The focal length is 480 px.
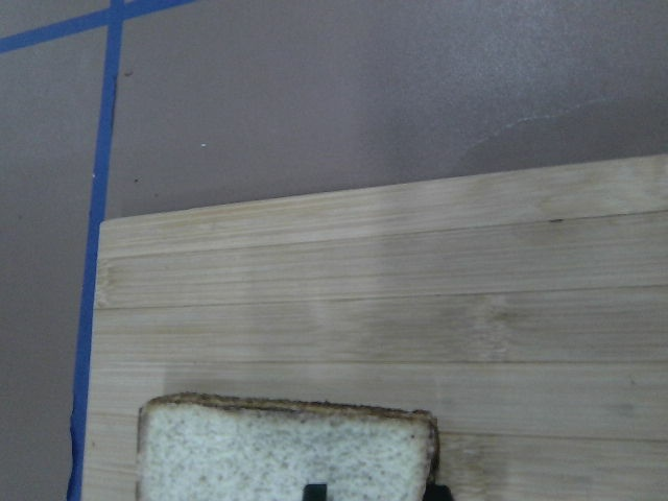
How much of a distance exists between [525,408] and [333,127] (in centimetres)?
13.6

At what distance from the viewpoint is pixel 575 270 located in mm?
156

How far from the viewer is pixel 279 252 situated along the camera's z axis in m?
0.194

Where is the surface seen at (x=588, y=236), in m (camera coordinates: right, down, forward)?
(0.082, -0.004, 0.157)

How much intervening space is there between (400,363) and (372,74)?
125 mm

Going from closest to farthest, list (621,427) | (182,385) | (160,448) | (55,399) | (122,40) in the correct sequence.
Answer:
(621,427) < (160,448) < (182,385) < (55,399) < (122,40)

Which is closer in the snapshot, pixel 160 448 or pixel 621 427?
pixel 621 427

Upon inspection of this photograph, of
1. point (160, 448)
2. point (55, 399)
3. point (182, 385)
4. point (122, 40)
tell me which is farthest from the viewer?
point (122, 40)

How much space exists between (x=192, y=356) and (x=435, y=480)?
0.105m

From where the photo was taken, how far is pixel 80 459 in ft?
0.753

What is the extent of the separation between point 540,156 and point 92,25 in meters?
0.256

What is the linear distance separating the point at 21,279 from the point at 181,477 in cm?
16.1

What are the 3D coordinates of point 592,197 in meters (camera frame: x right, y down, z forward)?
(0.084, -0.017, 0.159)

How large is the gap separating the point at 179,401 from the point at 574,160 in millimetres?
171

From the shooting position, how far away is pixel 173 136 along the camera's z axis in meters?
0.244

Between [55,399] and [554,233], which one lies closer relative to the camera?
[554,233]

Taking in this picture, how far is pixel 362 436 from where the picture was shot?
0.512 ft

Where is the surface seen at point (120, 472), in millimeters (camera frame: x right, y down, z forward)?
(-90, 93, 201)

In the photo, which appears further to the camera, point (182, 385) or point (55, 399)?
point (55, 399)

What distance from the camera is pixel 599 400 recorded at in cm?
14.8

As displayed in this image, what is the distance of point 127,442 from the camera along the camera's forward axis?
20.3 cm

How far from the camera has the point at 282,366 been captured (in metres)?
0.185

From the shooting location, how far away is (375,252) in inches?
7.10
